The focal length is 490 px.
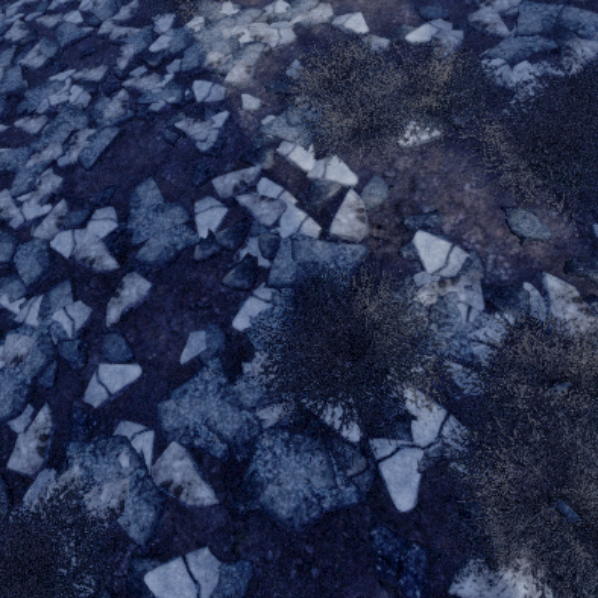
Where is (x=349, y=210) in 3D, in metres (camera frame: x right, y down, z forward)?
(0.42, -0.79, 4.23)

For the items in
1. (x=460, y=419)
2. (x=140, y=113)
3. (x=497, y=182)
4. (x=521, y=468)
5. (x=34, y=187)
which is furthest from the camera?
(x=140, y=113)

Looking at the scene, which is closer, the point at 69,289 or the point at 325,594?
the point at 325,594

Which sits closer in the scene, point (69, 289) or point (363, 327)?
point (363, 327)

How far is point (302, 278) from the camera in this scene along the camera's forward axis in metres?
4.00

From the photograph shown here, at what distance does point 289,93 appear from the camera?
4.92 m

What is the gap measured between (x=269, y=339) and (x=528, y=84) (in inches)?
133

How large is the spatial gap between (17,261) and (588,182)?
4.96 metres

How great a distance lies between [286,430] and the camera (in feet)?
11.5

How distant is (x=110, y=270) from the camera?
4.31 meters

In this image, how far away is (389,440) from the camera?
3.21 metres

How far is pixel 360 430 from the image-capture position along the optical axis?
3.25m

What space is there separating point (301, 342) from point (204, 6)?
4982 mm

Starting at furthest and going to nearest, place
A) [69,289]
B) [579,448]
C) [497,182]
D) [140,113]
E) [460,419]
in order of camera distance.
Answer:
[140,113] > [69,289] > [497,182] > [460,419] > [579,448]

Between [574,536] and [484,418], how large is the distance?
0.70 metres

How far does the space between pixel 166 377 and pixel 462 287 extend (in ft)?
7.74

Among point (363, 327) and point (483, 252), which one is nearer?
point (363, 327)

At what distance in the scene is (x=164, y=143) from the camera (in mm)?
5016

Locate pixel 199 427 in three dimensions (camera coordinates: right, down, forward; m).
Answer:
(-0.74, 0.90, 3.59)

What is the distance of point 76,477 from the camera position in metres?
3.53

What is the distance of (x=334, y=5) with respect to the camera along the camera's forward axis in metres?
5.67

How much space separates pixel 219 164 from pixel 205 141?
0.33 meters

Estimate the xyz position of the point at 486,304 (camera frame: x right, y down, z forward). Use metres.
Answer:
(1.34, 0.00, 3.83)
